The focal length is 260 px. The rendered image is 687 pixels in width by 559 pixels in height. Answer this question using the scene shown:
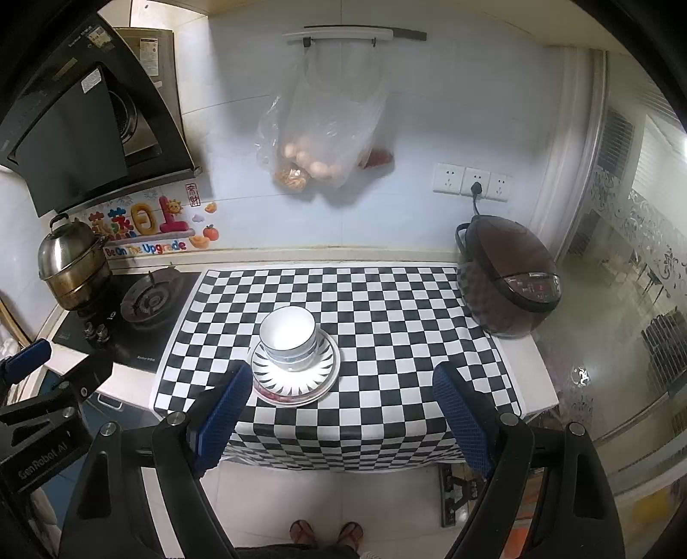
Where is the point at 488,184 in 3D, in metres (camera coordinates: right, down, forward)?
(0.443, -0.327, 0.663)

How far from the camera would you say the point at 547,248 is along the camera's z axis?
0.622 meters

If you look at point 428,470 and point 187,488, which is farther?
point 428,470

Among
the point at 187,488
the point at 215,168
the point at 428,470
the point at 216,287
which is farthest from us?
the point at 428,470

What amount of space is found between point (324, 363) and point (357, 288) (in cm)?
28.2

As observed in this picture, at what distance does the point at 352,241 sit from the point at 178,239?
626 mm

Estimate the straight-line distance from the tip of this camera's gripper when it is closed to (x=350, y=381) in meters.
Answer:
0.444

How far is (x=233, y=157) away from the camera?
2.044 ft

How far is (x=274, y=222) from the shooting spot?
30.64 inches

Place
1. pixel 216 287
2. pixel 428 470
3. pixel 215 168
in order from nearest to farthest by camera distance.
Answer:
pixel 215 168, pixel 216 287, pixel 428 470

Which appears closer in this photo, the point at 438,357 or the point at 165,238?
the point at 438,357

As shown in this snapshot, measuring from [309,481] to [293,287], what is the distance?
0.897 meters

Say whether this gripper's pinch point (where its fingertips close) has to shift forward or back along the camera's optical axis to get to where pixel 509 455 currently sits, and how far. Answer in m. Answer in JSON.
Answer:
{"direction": "back", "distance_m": 0.073}

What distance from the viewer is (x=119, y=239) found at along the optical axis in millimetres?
774

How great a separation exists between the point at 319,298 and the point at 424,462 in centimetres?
57.5

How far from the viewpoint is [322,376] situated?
52.1cm

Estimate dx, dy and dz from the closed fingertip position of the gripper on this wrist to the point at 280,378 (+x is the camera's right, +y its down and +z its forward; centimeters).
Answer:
(-13.1, 14.4, 39.2)

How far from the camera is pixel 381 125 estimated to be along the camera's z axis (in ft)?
1.872

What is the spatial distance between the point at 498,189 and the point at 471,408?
81.8 centimetres

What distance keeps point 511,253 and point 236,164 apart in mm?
760

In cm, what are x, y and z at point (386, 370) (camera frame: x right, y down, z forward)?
(9.8, 17.3, 56.6)

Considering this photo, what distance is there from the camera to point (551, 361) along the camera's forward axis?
61.0cm

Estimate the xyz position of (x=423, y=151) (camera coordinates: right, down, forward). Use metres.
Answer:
(0.219, -0.382, 0.615)

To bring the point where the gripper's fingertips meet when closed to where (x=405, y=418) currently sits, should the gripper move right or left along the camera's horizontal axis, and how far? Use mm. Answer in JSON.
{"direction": "right", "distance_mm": 127}

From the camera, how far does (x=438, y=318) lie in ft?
2.212

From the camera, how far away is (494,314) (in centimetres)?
55.6

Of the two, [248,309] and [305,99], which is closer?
[305,99]
